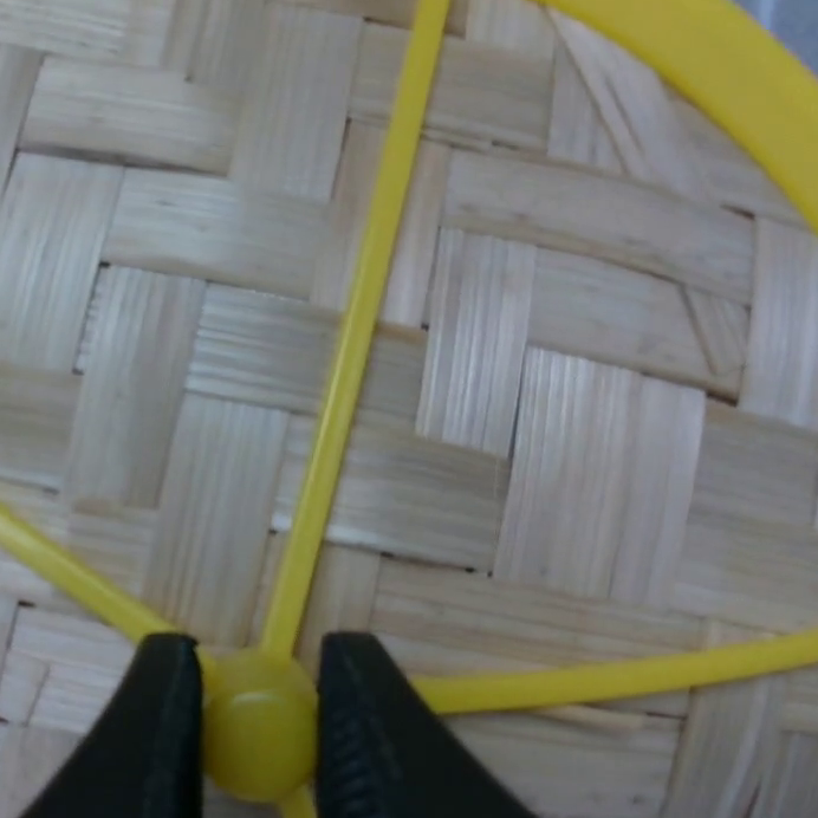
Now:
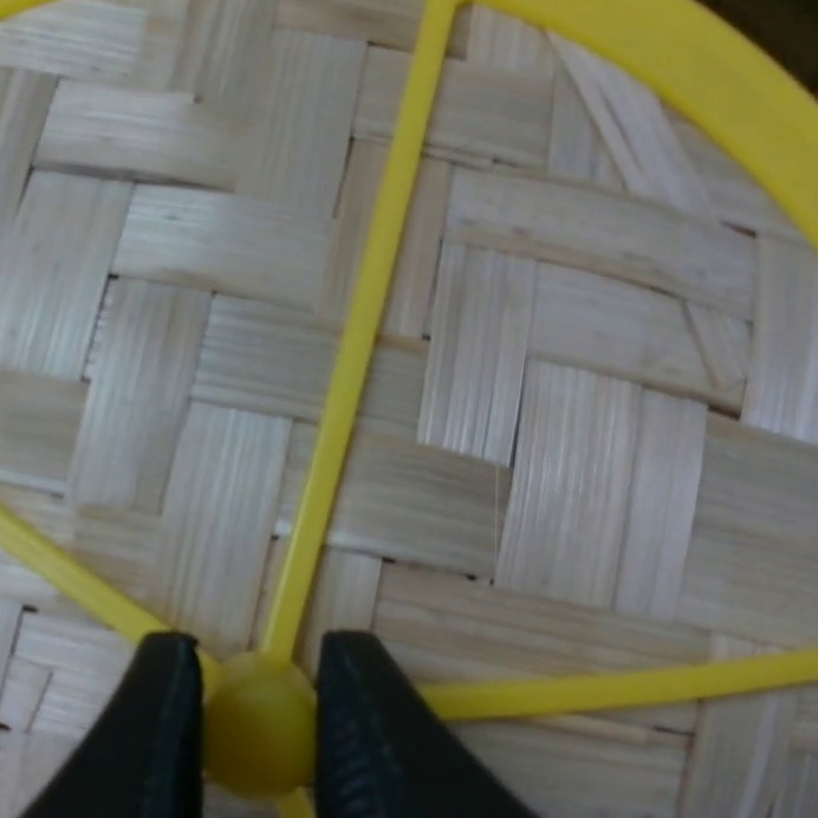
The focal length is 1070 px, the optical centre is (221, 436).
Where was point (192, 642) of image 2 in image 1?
on the gripper
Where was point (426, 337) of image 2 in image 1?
[424, 326]
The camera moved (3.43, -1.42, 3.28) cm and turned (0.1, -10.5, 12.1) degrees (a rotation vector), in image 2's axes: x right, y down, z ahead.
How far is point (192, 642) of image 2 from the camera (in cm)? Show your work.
Same point in image 1: it moves with the camera, so can't triangulate
Depth ≈ 11.2 cm
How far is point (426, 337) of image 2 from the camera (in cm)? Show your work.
Same point in image 1: (424, 326)
Lens distortion: small
Corrected for the turn = (424, 326) rotated by (-0.1, 10.5, -12.1) degrees = (606, 259)
Parallax in x = 606 − 426 = 180 px
Pixels from centre = 606 − 221 = 385 px
Depth = (focal length × move right − pixels from centre × move ahead) / parallax = (1070 × 3.43 − 385 × 3.28) / 180 = (3670.1 − 1262.8) / 180 = 2407.3 / 180 = 13.4 cm
